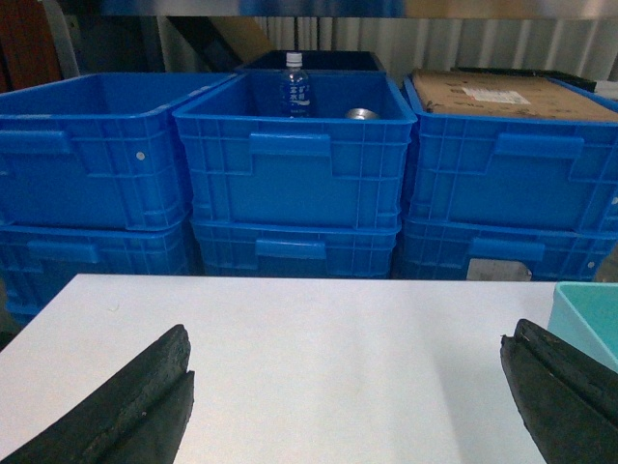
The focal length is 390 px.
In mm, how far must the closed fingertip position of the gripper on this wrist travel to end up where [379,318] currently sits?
403

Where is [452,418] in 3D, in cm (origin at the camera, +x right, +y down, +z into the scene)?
(12.6, 16.6, 36.9)

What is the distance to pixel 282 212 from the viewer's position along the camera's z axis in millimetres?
573

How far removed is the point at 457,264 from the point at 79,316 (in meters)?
0.55

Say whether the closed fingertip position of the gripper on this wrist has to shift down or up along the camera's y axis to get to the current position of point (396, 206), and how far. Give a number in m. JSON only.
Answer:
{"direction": "up", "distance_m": 0.075}

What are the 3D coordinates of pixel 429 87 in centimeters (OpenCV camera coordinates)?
(20.2, -28.5, 71.6)

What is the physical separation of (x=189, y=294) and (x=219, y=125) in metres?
0.23

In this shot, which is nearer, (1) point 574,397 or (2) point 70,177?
(1) point 574,397

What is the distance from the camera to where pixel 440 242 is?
2.017 feet

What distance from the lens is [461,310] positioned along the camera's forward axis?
504 millimetres

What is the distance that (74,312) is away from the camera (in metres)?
0.50

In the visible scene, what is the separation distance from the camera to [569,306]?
1.146ft

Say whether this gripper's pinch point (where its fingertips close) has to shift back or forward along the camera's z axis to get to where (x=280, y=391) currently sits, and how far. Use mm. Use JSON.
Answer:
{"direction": "forward", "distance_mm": 296}

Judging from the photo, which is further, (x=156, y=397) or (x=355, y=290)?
(x=355, y=290)

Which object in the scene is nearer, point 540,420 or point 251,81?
point 540,420

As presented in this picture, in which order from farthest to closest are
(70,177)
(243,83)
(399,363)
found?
(243,83) → (70,177) → (399,363)

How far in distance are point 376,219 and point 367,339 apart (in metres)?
0.18

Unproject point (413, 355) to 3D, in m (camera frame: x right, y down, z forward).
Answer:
(0.106, 0.126, 0.439)

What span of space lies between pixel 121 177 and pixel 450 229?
0.47 meters

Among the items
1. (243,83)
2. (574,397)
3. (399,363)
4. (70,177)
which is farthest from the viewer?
(243,83)

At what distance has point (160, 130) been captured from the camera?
0.51 meters

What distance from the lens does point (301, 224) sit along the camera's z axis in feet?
1.91

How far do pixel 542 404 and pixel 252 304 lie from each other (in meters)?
0.45

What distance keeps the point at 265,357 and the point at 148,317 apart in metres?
0.17

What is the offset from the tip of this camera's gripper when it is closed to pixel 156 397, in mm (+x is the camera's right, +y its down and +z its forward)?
(-45, 12, -14)

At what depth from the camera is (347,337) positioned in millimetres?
462

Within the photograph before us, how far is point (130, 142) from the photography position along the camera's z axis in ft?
1.61
